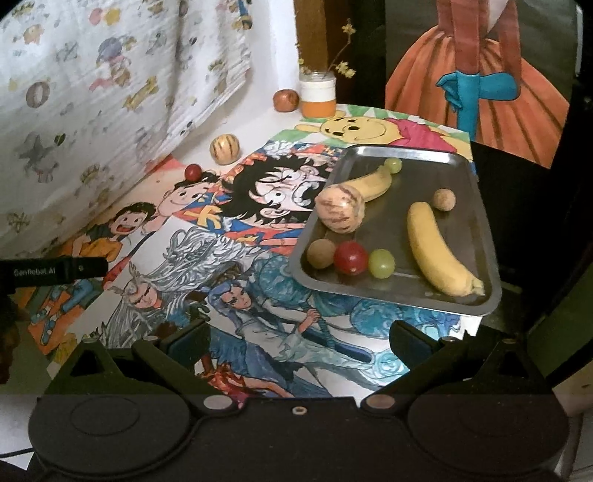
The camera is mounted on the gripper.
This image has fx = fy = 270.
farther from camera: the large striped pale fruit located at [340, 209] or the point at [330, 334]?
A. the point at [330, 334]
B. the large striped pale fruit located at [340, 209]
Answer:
B
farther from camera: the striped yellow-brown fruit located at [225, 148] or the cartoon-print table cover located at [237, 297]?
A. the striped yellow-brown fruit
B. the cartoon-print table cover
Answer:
A
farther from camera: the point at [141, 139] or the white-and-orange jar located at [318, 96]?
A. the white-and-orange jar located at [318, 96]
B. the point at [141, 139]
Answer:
A
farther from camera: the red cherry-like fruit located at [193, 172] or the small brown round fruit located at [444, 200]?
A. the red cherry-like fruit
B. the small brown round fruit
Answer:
A
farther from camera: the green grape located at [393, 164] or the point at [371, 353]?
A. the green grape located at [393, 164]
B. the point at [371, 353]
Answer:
A
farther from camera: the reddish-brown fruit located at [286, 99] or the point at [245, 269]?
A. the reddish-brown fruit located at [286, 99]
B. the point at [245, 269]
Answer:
A
